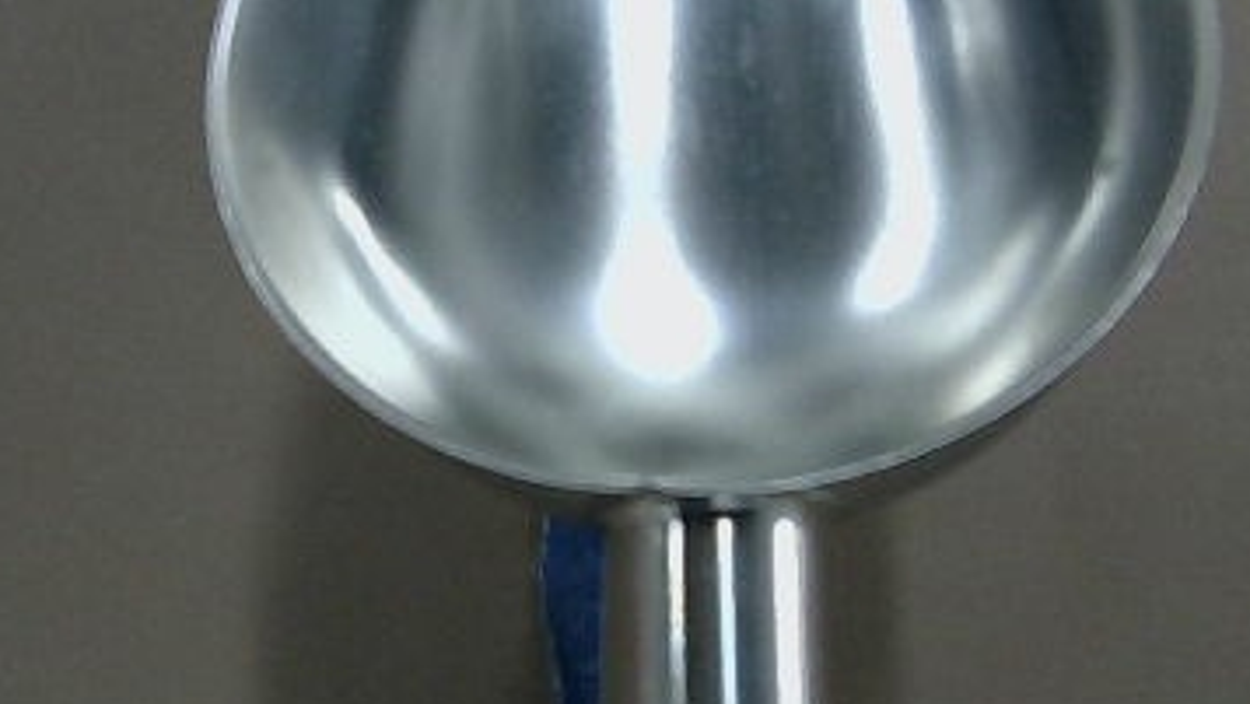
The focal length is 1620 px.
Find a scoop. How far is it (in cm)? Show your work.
Position in the image: (712, 85)
Edge pixels: (211, 79), (1078, 357)
Apparent size = √((1078 - 211)² + (357 - 79)²) = 910 px
Real size ≈ 9.8 cm
Depth = focal length × real size / apparent size = 1620 × 9.8 / 910 = 17.4 cm
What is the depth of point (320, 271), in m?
0.177
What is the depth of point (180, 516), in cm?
25.5
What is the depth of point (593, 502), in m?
0.162
